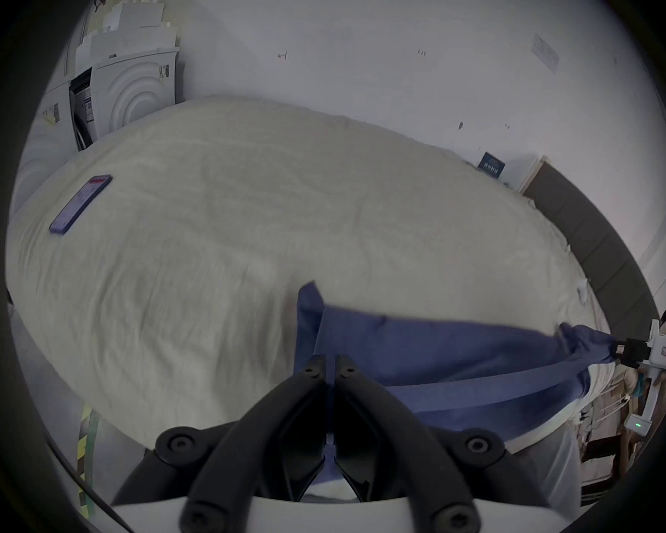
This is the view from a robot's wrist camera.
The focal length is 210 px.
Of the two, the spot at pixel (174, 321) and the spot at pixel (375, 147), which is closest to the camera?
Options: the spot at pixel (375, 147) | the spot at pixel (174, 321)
the spot at pixel (174, 321)
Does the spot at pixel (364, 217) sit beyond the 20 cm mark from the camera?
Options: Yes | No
Yes
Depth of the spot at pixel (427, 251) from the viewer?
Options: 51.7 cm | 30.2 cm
30.2 cm
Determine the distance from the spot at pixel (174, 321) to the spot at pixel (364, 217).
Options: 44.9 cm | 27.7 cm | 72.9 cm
27.7 cm
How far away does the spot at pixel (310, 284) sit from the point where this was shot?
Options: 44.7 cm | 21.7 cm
21.7 cm
